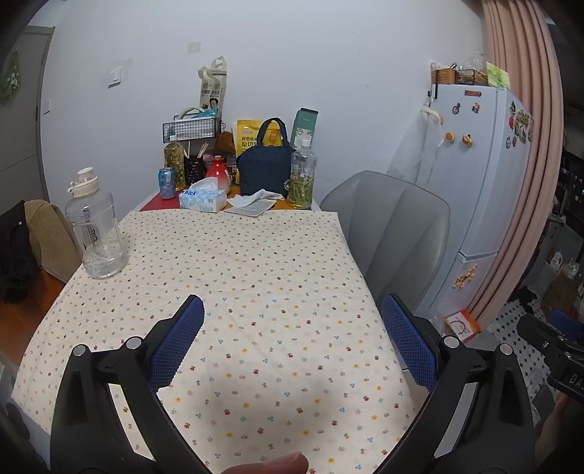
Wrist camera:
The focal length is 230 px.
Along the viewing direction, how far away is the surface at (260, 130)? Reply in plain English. It's roughly 77.2 cm from the lens.
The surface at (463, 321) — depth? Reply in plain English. Depth: 106.8 cm.
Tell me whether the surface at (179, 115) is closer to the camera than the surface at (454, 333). yep
